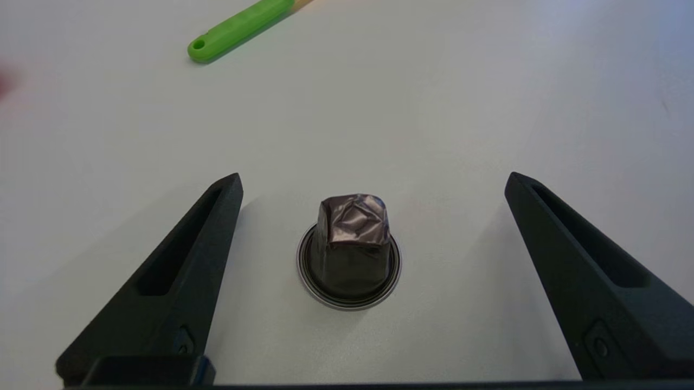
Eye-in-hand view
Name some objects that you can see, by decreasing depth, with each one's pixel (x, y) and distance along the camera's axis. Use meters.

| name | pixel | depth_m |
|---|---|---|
| green handled utensil | [222, 37] | 0.191 |
| dark metallic coffee capsule | [349, 259] | 0.104 |

